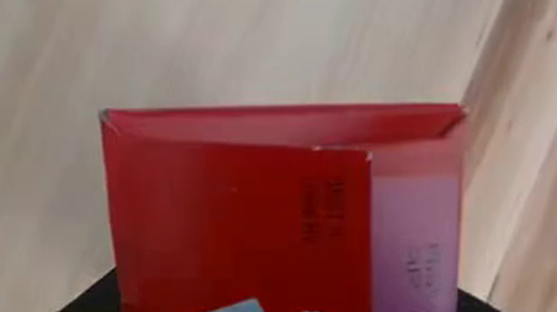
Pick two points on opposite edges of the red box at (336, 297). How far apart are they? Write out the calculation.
Actual size: about 4.0 cm
Opposite edges: (121, 297), (456, 297)
Size in pixels = 456 - 121 = 335 px
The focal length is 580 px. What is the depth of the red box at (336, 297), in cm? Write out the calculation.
Depth = focal length * actual size / size in pixels = 580 * 4.0 / 335 = 6.9 cm
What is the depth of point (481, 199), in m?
0.257
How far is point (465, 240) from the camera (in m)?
0.256
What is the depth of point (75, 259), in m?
0.214
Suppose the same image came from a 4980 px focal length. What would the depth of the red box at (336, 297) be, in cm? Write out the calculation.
Depth = focal length * actual size / size in pixels = 4980 * 4.0 / 335 = 59.5 cm
